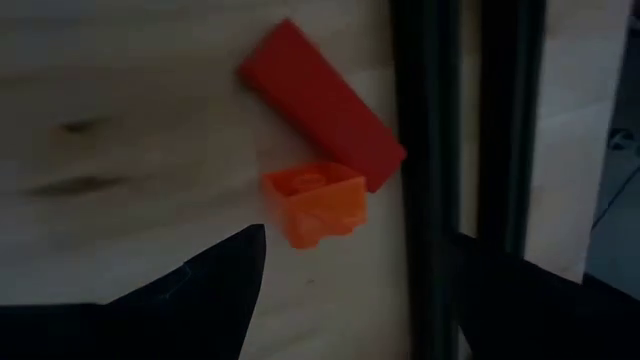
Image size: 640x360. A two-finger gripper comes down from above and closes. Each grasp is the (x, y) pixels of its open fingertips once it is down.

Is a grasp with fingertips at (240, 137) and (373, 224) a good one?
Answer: Yes

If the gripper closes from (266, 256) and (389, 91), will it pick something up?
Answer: Yes

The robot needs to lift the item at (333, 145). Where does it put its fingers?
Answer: [[254, 245], [352, 45]]

